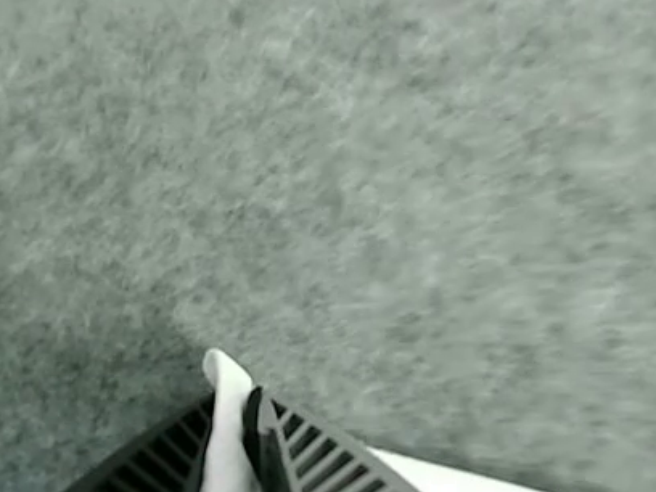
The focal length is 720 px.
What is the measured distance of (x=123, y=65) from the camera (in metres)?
0.147

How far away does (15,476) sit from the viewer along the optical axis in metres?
0.116

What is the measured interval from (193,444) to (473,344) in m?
0.058

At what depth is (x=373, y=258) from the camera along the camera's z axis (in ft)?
0.471

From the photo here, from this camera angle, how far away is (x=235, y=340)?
0.132 metres

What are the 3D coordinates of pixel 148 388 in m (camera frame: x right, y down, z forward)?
(-0.032, 0.025, 0.126)

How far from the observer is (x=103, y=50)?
14.7 cm

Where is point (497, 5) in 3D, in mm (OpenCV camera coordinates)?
(38, -53, 171)

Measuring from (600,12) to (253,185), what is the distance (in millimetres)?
93

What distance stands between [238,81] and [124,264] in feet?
0.150

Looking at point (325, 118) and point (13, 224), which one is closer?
point (13, 224)

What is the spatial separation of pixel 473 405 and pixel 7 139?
0.334ft

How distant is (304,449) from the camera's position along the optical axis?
0.113m

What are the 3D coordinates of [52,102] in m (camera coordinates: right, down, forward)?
(-0.054, -0.028, 0.141)

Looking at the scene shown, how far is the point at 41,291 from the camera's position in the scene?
5.05 inches

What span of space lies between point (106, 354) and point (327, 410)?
4.1cm

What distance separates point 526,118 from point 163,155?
0.078 metres

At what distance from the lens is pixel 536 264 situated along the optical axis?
150 mm

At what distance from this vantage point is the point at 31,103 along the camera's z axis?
140 mm

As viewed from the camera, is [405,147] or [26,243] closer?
[26,243]
